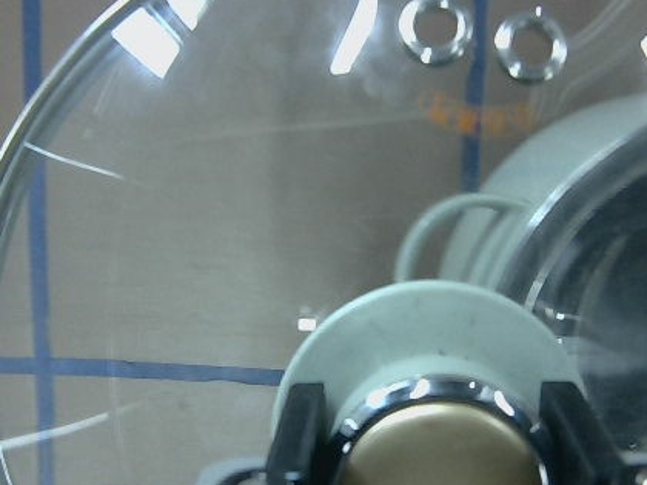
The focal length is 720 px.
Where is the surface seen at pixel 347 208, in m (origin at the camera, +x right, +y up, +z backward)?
(0.014, 0.019, -0.409)

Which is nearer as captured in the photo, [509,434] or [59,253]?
[509,434]

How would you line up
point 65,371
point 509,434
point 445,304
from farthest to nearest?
point 65,371 → point 445,304 → point 509,434

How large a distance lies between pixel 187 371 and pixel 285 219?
105 millimetres

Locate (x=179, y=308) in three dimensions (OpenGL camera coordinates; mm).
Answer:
(-81, -37, -414)

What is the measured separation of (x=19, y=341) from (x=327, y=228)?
0.567ft

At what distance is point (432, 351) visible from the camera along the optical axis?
0.474 ft

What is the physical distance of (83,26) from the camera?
384mm

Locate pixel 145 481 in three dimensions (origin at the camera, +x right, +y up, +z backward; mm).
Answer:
(-95, -128, -396)

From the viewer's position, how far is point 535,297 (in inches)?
8.31

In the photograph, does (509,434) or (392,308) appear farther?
(392,308)

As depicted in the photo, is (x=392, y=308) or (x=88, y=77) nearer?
(x=392, y=308)

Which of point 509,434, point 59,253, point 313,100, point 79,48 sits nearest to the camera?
point 509,434

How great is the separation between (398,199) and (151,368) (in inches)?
6.67

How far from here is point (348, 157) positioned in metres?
0.392

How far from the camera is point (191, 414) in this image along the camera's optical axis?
41.3 cm

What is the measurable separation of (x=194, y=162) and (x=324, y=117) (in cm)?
7.0

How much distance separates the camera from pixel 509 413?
12.6 centimetres

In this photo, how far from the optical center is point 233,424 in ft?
1.363

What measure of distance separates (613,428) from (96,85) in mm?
184

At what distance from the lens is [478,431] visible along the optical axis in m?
0.125

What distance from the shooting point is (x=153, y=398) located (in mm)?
409

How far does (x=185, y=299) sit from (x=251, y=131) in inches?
4.48
